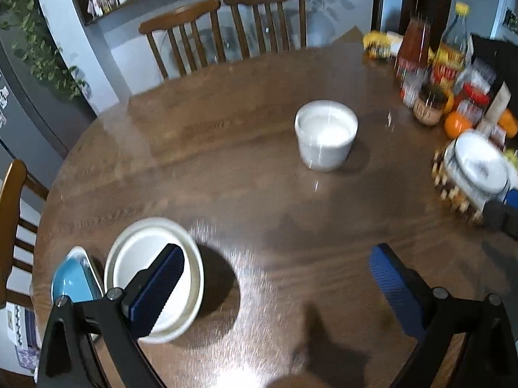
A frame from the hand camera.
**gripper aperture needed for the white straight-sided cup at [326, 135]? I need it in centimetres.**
7.7

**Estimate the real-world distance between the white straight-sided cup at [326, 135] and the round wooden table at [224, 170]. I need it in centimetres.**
16.5

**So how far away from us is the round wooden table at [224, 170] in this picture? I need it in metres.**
0.340

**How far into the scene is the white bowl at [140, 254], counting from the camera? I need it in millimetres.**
234

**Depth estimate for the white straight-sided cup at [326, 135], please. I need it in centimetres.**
32.7

